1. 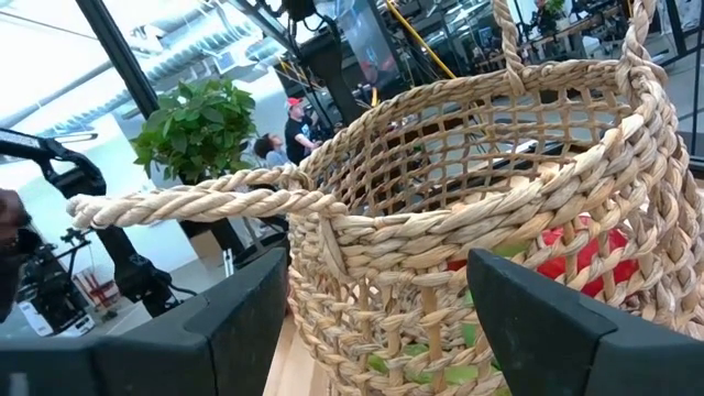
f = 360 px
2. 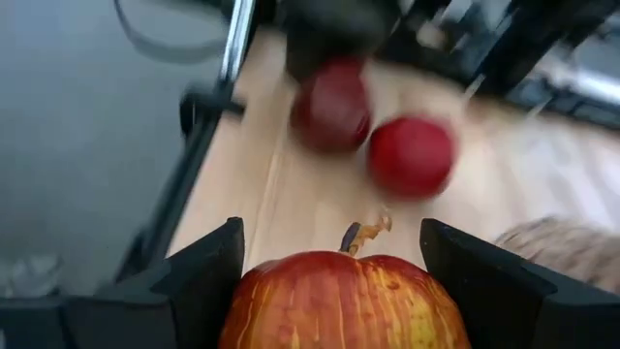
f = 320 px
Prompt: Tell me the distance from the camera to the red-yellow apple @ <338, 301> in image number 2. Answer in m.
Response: Approximately 0.070 m.

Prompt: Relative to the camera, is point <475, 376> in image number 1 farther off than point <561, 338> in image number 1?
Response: Yes.

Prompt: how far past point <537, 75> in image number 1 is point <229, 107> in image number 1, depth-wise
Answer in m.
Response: Approximately 0.280 m.

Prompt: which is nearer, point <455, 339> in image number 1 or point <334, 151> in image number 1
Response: Point <455, 339> in image number 1.

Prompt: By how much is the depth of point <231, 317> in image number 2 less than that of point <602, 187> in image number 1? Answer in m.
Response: 0.072 m.

